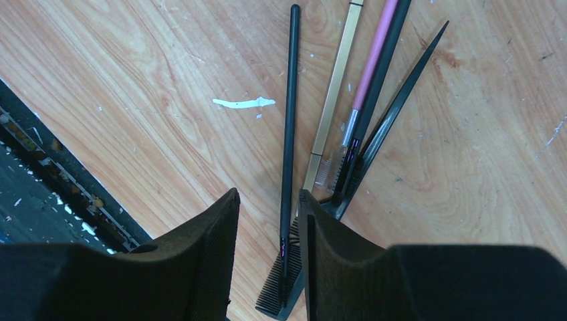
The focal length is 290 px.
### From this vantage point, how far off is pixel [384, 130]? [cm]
15.0 cm from the camera.

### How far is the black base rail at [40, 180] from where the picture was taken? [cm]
19.0 cm or so.

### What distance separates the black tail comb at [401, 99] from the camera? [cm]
14.5 cm from the camera.

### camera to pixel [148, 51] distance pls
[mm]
Looks like 152 mm.

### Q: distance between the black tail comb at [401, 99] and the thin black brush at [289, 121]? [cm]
Close to 5.8 cm.

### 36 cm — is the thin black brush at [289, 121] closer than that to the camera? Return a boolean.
true

